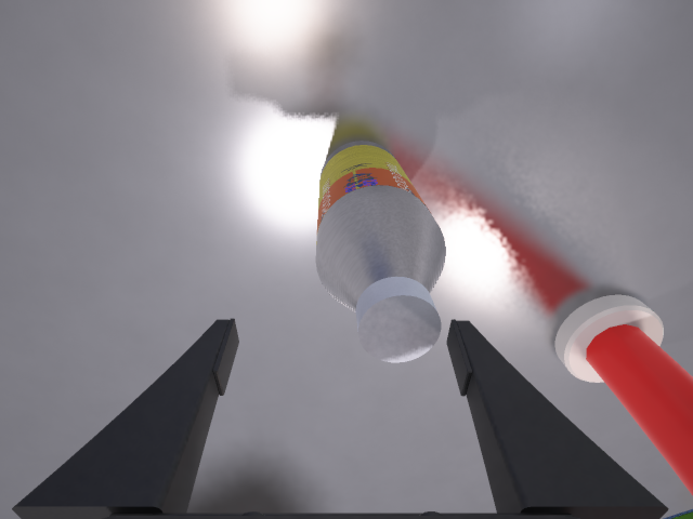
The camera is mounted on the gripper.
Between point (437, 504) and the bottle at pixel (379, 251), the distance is 46.6 centimetres.
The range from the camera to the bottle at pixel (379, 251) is 16.3 centimetres.
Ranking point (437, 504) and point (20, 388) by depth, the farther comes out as point (437, 504).
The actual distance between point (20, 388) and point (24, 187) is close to 21.0 centimetres.
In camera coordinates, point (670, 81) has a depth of 28.4 centimetres.
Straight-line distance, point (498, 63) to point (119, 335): 37.7 centimetres.
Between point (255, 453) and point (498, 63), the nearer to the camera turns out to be point (498, 63).
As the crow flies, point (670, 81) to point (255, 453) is 49.7 centimetres.
